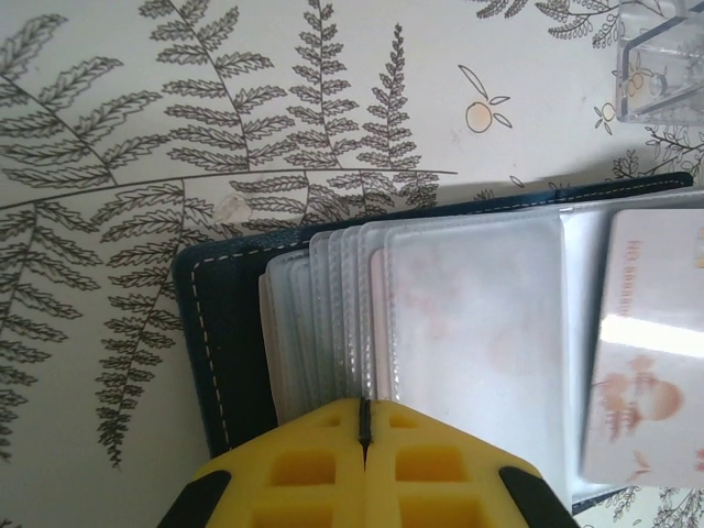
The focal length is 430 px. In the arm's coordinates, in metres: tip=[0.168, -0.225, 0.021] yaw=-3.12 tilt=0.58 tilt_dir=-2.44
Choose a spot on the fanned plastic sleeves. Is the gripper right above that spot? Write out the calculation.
Fanned plastic sleeves: at (331, 319)
Spot straight below the gripper: (343, 403)
Offset right in the picture ≈ -0.007 m
Offset up in the picture ≈ 0.024 m
Picture right, in the arm's axes = (cos(yaw), sin(yaw)) = (cos(-3.12), sin(-3.12)) = (-1.000, -0.022)
Picture up, in the arm's axes = (-sin(yaw), cos(yaw)) = (0.022, -1.000)
Move = offset right × picture right + offset up × picture up = -0.007 × (-1.000, -0.022) + 0.024 × (0.022, -1.000) = (0.008, -0.024) m
Target = tip + move = (0.168, -0.225) + (0.008, -0.024) = (0.176, -0.249) m
Length of the move = √(0.008² + (-0.024)²) = 0.025 m
Lined up (within 0.02 m)? 0.025 ≥ 0.02, so no
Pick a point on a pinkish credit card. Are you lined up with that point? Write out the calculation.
Pinkish credit card: at (649, 352)
Spot straight below the gripper: (343, 403)
Offset right in the picture ≈ 0.080 m
Offset up in the picture ≈ 0.007 m
Picture right, in the arm's axes = (cos(yaw), sin(yaw)) = (cos(-3.12), sin(-3.12)) = (-1.000, -0.022)
Picture up, in the arm's axes = (-sin(yaw), cos(yaw)) = (0.022, -1.000)
Move = offset right × picture right + offset up × picture up = 0.080 × (-1.000, -0.022) + 0.007 × (0.022, -1.000) = (-0.080, -0.009) m
Target = tip + move = (0.168, -0.225) + (-0.080, -0.009) = (0.088, -0.234) m
Length of the move = √((-0.080)² + (-0.009)²) = 0.081 m
Lined up (within 0.02 m)? 0.081 ≥ 0.02, so no
